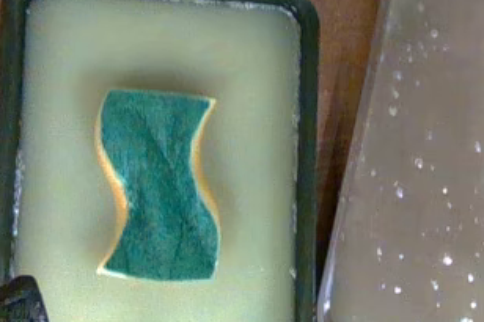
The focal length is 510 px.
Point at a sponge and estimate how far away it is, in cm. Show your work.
Pixel: (150, 121)
Edge pixels: (156, 91), (159, 279)
Span in pixels = sqrt((159 - 156)^2 + (279 - 91)^2) = 188 px
Physical span ≈ 11.5 cm
Distance from the camera = focal length * physical span / span in pixels = 510 * 11.5 / 188 = 31.2 cm
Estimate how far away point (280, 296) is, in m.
0.342
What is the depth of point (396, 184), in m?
0.379
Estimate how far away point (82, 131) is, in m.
0.319
